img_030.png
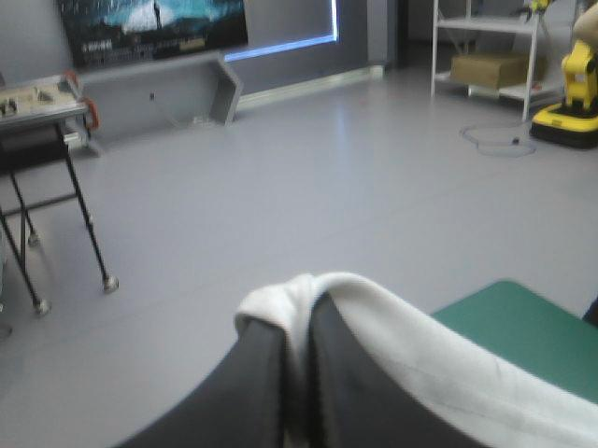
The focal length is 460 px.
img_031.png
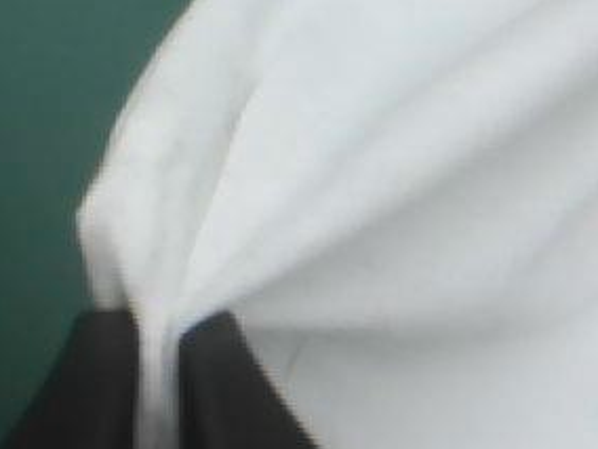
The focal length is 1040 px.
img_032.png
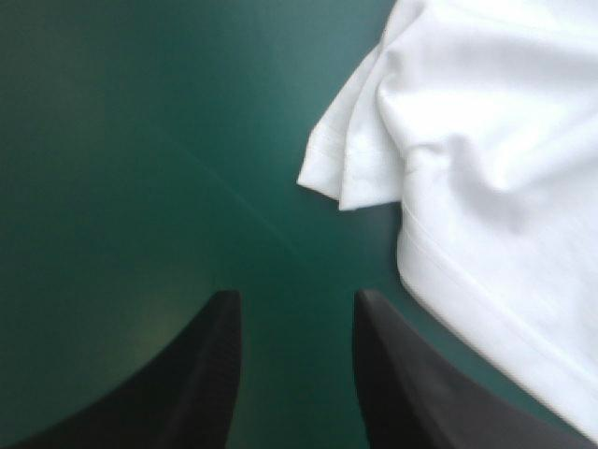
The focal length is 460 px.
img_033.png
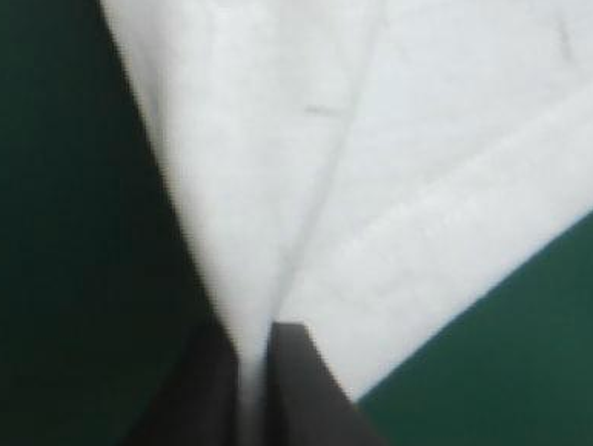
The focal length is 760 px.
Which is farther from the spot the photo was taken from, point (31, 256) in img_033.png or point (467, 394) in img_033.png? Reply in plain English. Point (467, 394) in img_033.png is the farther one.
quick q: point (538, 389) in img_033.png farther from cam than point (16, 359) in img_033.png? yes
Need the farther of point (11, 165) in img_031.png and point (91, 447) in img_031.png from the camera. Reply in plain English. Looks like point (11, 165) in img_031.png.
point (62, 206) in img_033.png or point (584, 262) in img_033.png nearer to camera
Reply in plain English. Point (62, 206) in img_033.png is in front.
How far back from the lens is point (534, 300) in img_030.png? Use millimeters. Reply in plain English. The depth is 970 millimeters.
